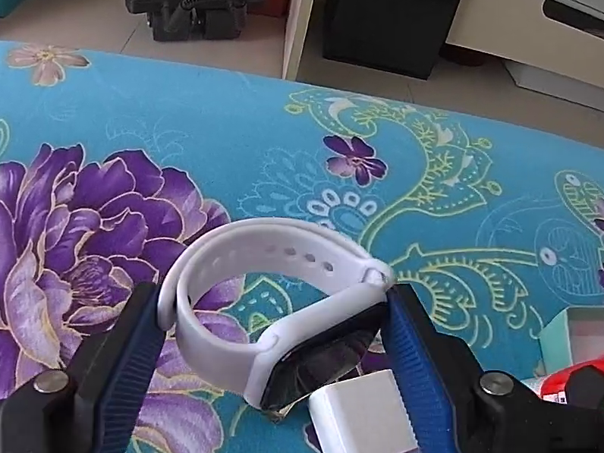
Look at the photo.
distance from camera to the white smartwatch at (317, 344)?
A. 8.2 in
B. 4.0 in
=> B. 4.0 in
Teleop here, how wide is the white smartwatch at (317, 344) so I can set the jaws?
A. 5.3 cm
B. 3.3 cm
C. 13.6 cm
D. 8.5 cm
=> A. 5.3 cm
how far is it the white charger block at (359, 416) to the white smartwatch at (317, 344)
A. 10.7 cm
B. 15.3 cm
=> A. 10.7 cm
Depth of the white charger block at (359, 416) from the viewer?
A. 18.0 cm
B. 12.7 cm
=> A. 18.0 cm
